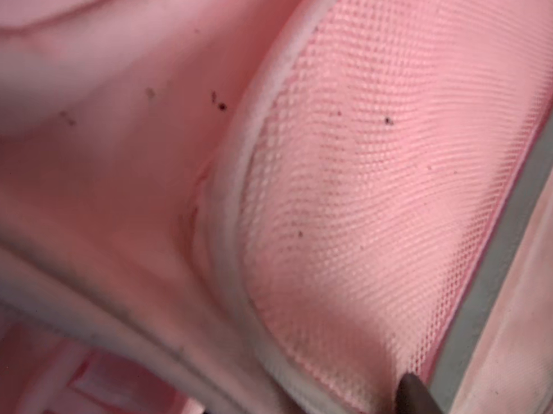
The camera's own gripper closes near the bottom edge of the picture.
remaining stroke from the jaw tips to the grey strip near (538, 180):
6 cm
lateral correction for the grey strip near (538, 180):
8 cm right
